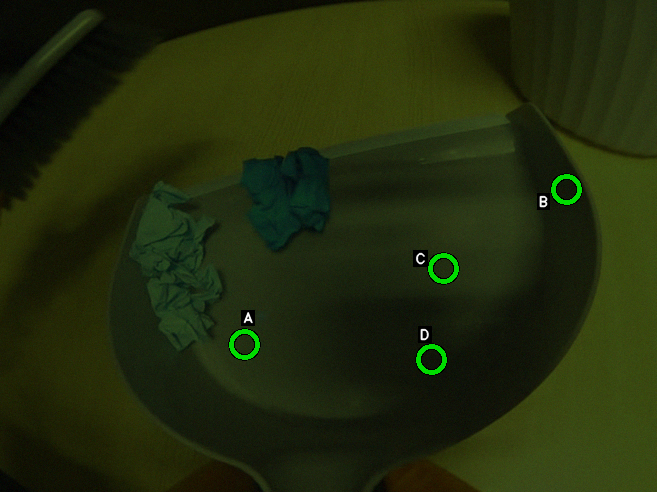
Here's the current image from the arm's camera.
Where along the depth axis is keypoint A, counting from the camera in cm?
17.4 centimeters.
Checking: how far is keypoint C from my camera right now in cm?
16.5 centimeters.
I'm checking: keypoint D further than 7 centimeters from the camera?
Yes.
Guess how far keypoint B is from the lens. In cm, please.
14.2 centimeters.
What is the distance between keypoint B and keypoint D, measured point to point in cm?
10.0 centimeters.
